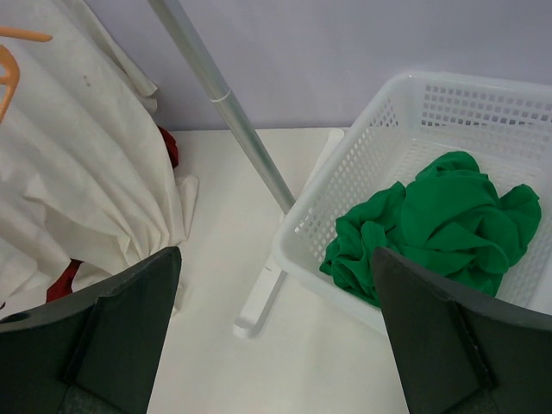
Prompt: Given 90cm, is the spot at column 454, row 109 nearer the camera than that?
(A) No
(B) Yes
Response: (B) Yes

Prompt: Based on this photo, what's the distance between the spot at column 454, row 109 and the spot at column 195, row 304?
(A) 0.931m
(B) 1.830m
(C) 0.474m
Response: (C) 0.474m

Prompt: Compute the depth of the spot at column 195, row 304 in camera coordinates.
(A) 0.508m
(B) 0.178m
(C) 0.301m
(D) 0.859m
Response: (A) 0.508m

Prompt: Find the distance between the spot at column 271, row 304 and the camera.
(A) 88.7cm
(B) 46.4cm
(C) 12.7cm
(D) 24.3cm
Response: (B) 46.4cm

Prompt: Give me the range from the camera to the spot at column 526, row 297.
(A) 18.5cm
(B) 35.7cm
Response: (B) 35.7cm

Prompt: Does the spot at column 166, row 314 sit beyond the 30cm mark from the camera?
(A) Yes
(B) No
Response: (B) No

